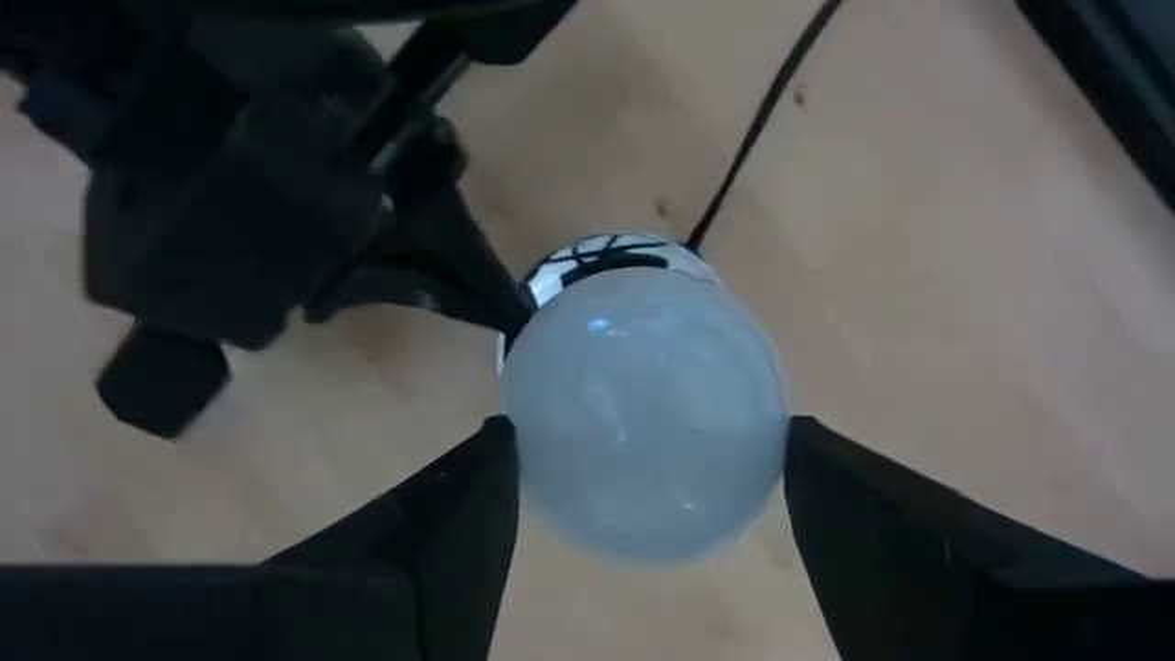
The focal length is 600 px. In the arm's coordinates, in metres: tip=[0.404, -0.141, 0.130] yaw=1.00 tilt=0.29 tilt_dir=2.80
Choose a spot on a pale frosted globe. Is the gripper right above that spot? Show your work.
Pale frosted globe: at (647, 388)
Going straight down, the gripper lands at: (650, 434)
Error right in the picture ≈ -0.001 m
Error up in the picture ≈ 0.010 m
Picture right, in the arm's axes = (cos(yaw), sin(yaw)) = (cos(1.00), sin(1.00)) = (0.540, 0.841)
Picture up, in the arm's axes = (-sin(yaw), cos(yaw)) = (-0.841, 0.540)
Move = error right × picture right + error up × picture up = -0.001 × (0.540, 0.841) + 0.010 × (-0.841, 0.540) = (-0.009, 0.005) m
Goal = tip + move = (0.404, -0.141) + (-0.009, 0.005) = (0.395, -0.136) m
Length of the move = √((-0.009)² + 0.005²) = 0.010 m
Lined up (within 0.02 m)? 0.010 < 0.02, so yes
